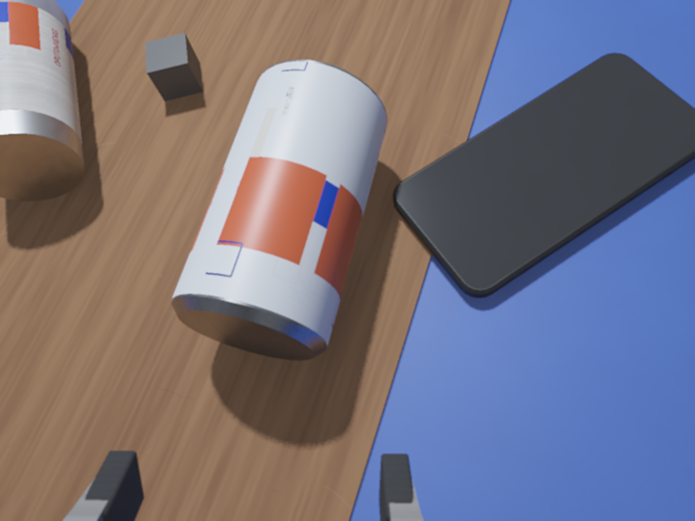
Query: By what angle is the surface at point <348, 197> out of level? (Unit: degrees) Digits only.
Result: 64
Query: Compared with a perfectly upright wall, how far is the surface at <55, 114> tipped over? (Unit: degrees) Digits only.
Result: 26
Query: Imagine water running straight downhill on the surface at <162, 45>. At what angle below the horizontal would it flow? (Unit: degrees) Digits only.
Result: 0
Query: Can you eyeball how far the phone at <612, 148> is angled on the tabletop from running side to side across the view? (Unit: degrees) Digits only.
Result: 32
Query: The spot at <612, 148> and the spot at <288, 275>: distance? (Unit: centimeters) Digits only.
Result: 17.5
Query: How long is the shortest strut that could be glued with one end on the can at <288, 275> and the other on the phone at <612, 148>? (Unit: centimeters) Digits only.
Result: 1.5
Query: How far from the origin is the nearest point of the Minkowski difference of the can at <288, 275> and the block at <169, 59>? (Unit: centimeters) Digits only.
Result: 6.2
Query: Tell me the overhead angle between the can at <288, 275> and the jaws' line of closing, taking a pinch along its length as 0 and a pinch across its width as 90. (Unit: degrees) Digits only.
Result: 76
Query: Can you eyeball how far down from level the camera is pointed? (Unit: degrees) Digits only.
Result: 64
